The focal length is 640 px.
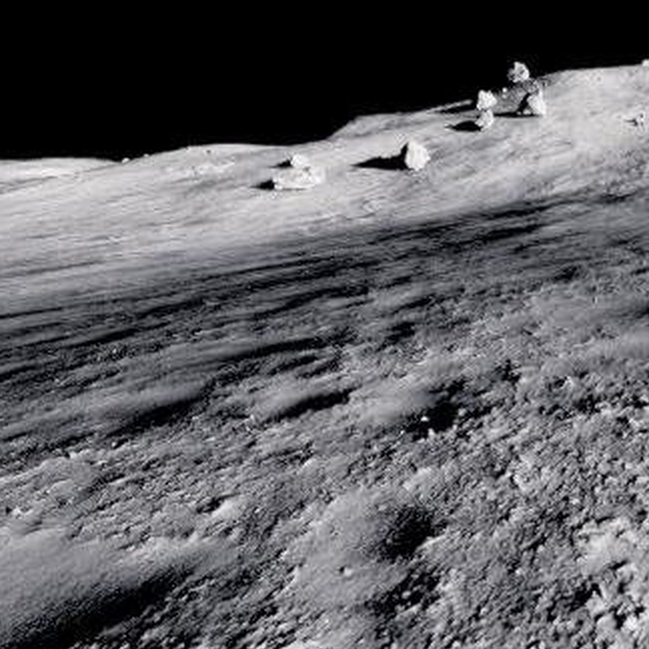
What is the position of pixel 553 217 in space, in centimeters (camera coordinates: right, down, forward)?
(801, -372, 2112)

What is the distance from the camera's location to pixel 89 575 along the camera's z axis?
3225mm

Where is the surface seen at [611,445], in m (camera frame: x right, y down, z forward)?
(1.61, 0.68, 3.49)

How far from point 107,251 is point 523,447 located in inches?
1281

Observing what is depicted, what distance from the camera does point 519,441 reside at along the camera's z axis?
3736 millimetres

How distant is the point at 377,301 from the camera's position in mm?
8935

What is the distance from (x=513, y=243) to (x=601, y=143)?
123 feet

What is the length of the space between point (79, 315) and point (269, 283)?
3.31m

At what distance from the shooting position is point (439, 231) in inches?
869

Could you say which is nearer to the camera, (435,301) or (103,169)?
(435,301)

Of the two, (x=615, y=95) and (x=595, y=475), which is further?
(x=615, y=95)

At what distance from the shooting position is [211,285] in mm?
14321

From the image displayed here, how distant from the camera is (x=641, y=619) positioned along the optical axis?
227cm

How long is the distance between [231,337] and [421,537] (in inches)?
202

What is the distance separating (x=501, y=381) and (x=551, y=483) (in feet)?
5.28

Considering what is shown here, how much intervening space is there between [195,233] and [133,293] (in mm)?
23991

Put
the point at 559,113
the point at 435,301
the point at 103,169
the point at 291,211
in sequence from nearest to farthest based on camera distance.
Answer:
the point at 435,301, the point at 291,211, the point at 559,113, the point at 103,169

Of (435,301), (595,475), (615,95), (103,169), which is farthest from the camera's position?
(615,95)

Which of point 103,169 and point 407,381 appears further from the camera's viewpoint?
point 103,169

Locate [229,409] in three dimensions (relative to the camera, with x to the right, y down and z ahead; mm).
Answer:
(-662, 597, 5141)

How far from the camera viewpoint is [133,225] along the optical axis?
4080 centimetres

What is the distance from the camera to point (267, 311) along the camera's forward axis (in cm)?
943

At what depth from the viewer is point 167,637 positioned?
2.70m
